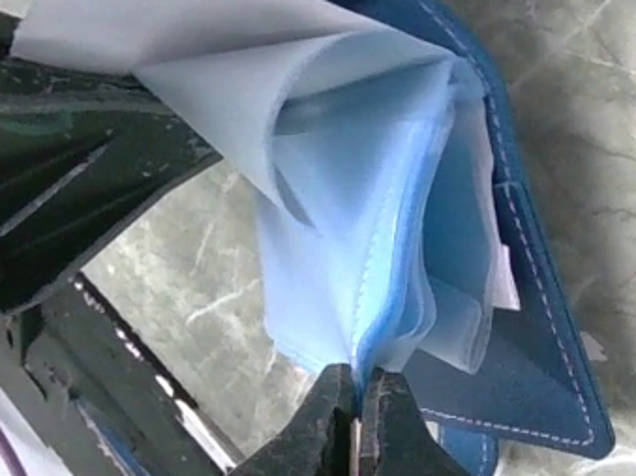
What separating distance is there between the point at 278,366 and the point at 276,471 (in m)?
0.165

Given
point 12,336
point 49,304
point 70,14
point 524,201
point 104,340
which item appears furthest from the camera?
point 12,336

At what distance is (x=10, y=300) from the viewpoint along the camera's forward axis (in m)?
0.204

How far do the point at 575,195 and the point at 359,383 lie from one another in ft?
0.205

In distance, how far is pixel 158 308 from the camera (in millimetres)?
305

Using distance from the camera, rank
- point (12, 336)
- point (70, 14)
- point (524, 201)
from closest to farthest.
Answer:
point (524, 201) < point (70, 14) < point (12, 336)

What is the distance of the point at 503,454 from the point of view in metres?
0.195

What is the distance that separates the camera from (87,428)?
1.231ft

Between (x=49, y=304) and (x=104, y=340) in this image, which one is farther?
(x=49, y=304)

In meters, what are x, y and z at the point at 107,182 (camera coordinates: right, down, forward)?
(-0.051, -0.013, 0.207)

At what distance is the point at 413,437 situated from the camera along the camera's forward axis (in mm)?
103

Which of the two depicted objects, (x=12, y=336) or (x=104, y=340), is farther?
(x=12, y=336)

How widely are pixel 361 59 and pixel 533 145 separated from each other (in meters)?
0.041

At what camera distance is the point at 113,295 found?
12.95 inches

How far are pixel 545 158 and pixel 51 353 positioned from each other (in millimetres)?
287

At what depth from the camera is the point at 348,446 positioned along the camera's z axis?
0.104 m

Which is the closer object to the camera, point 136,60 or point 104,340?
point 136,60

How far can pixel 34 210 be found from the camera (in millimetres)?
201

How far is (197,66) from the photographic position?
16.4 cm

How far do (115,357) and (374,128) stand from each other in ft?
0.733

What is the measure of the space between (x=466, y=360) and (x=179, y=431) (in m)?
0.191

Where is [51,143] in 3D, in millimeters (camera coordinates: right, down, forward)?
(-59, -21, 192)

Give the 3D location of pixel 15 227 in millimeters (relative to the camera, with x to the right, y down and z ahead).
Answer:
(-71, -2, 200)
